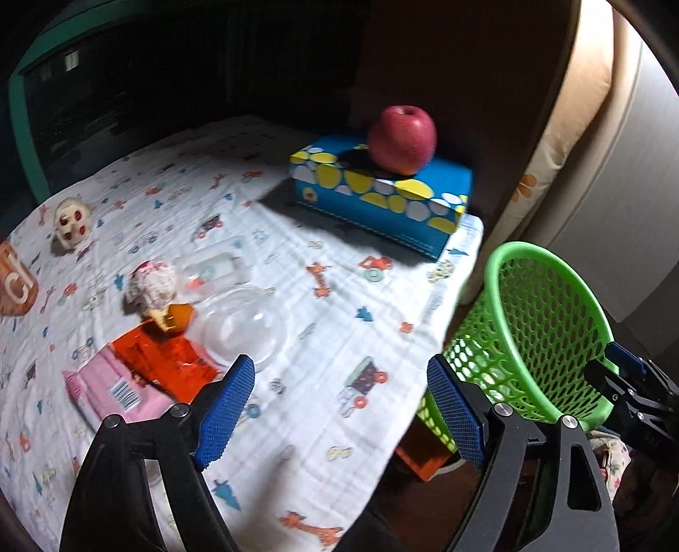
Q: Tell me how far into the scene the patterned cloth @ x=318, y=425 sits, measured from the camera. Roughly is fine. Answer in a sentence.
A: The range from the camera to the patterned cloth @ x=318, y=425 is 19 centimetres.
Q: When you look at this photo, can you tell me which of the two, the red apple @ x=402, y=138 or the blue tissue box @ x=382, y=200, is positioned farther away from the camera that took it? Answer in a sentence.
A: Of the red apple @ x=402, y=138 and the blue tissue box @ x=382, y=200, the one sitting further away is the blue tissue box.
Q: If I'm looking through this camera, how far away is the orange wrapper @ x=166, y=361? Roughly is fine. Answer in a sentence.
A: In this image, the depth of the orange wrapper @ x=166, y=361 is roughly 18 centimetres.
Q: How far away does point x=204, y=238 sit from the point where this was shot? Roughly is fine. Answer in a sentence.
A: Point x=204, y=238 is at a depth of 31 centimetres.
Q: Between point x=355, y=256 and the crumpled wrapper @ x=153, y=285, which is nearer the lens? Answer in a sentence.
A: Between the crumpled wrapper @ x=153, y=285 and point x=355, y=256, the lens is nearest to the crumpled wrapper @ x=153, y=285.
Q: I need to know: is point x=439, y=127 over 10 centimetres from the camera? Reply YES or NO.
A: YES.
